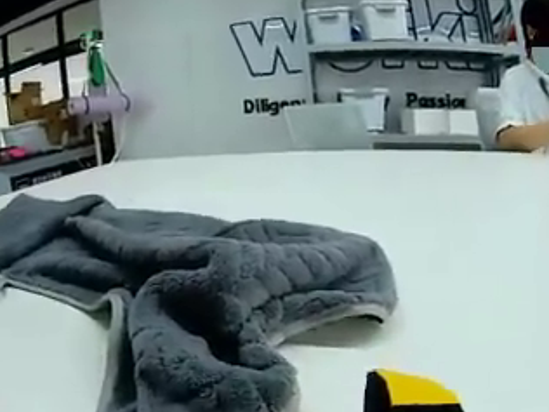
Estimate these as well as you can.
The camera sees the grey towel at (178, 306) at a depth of 0.20 metres.
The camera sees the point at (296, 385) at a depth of 0.14 metres.
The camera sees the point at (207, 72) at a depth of 2.77 metres.
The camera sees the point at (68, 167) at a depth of 2.48 metres.
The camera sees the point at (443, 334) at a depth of 0.23 metres.
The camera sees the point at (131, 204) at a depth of 0.63 metres.
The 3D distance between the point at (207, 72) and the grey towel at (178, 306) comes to 2.84 metres.
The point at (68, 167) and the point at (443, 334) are 2.84 metres apart.
